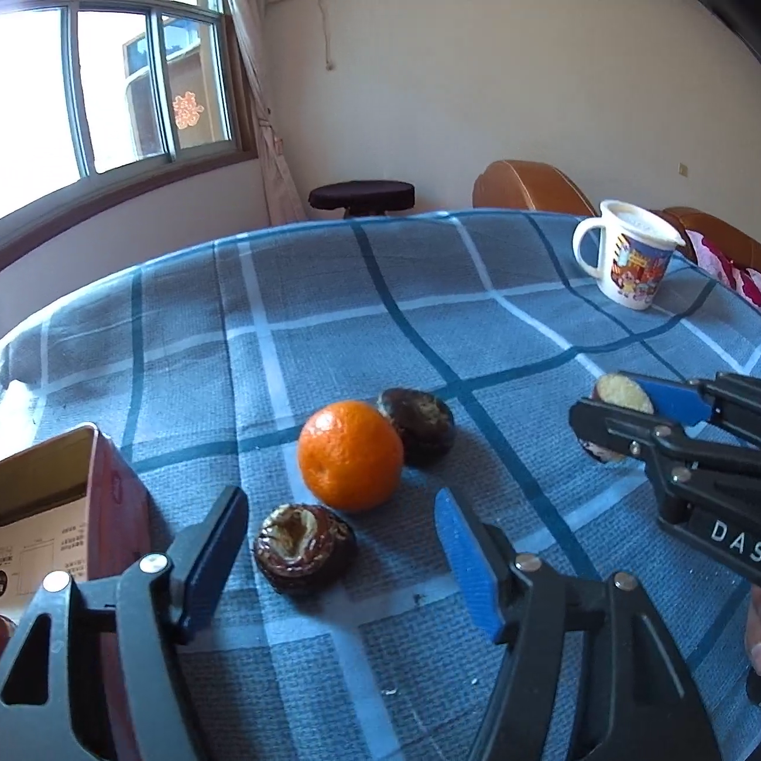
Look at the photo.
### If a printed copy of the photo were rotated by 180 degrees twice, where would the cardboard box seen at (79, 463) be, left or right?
left

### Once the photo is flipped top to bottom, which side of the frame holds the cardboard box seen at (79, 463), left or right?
left

